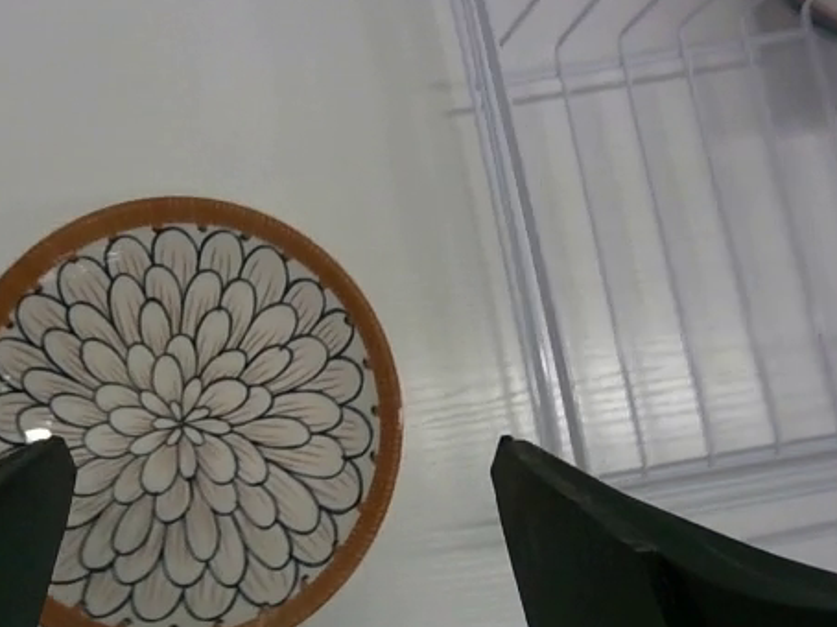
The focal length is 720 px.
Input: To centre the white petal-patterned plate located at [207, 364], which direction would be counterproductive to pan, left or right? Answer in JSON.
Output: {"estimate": "right"}
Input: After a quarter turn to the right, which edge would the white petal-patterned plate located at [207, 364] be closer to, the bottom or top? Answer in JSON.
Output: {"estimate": "top"}
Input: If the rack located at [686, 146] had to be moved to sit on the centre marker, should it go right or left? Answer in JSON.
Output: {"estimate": "left"}
